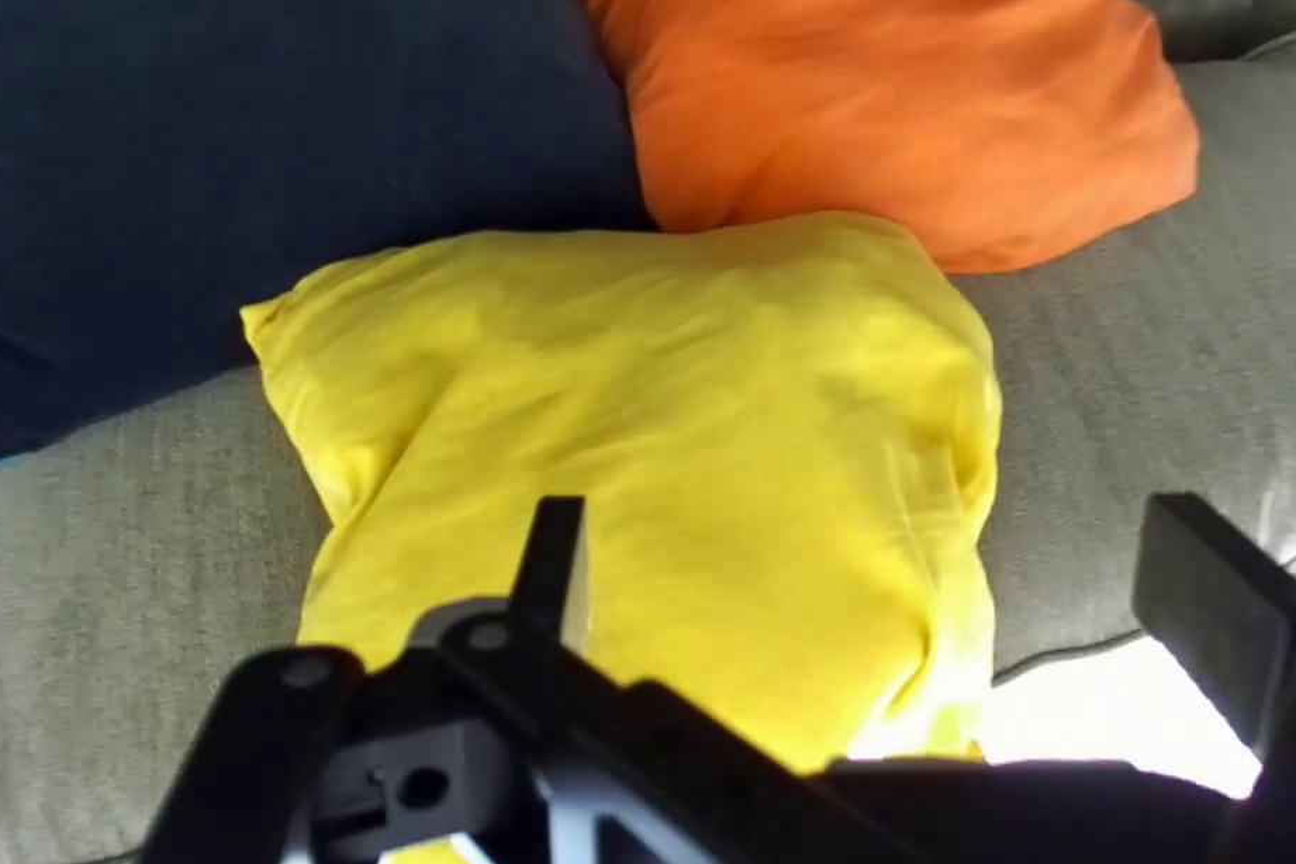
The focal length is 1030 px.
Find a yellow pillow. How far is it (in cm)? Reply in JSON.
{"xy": [726, 380], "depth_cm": 47.4}
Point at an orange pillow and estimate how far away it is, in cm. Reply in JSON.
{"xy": [875, 49], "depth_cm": 61.7}
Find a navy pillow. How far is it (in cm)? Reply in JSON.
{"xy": [232, 85], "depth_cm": 53.2}
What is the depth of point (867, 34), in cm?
61.7
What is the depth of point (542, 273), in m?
0.520
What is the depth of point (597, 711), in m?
0.094
